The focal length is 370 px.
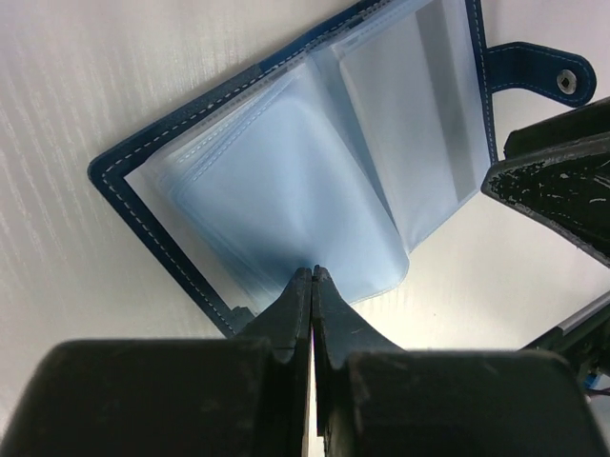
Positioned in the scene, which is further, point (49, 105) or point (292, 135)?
point (292, 135)

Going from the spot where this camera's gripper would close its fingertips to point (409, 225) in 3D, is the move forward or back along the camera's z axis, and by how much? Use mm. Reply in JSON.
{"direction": "forward", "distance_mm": 20}

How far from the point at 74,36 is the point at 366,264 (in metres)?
0.13

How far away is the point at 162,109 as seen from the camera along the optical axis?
10.6 cm

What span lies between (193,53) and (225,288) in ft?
0.25

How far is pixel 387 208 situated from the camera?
15.8 centimetres

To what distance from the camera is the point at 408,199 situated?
16.2 cm

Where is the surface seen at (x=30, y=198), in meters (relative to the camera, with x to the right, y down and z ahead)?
(-0.074, -0.008, 0.097)

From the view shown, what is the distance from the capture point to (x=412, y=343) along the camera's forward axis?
0.709 ft

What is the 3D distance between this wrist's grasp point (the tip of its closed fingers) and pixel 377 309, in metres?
0.06

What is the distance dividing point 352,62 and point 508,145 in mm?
82

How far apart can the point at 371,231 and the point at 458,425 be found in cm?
12.8

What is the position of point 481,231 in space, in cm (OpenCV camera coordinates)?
(9.9, 0.2, 21.3)

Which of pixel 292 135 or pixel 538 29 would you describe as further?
pixel 538 29

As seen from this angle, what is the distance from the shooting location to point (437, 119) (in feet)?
0.50

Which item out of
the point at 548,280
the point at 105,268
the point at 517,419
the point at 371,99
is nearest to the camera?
the point at 517,419

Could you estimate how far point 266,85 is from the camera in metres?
0.11

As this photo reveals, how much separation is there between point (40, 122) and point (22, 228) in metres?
0.03

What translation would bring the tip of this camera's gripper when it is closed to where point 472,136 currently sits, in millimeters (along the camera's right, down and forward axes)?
(73, -61, 19)

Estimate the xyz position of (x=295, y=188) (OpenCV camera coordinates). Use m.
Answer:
(-0.005, -0.014, 0.132)

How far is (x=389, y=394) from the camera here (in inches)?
1.21

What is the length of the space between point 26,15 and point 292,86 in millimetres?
68

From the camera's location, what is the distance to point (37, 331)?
10.9 centimetres

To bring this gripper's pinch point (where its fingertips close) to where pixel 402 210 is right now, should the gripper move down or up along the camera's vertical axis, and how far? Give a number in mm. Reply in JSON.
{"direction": "up", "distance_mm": 27}

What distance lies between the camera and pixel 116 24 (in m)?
0.09

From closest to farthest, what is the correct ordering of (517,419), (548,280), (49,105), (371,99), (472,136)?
(517,419) < (49,105) < (371,99) < (472,136) < (548,280)

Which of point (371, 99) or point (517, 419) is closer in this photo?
point (517, 419)
